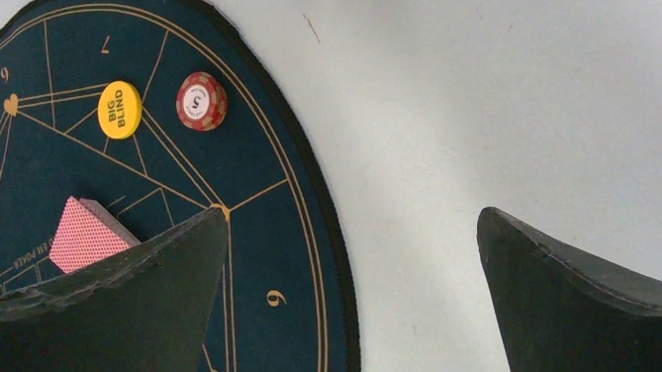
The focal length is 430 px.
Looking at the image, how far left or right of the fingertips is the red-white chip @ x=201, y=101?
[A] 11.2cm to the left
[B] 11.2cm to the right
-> [A]
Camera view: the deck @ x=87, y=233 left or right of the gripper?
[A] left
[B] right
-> [A]
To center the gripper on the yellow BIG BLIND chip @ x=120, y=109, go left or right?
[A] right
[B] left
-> [B]
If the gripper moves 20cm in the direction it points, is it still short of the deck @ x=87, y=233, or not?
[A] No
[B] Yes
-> [A]
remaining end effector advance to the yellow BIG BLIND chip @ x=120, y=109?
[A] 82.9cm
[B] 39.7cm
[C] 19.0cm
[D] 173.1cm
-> [C]
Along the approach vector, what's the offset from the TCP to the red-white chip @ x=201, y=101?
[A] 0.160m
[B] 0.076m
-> [A]
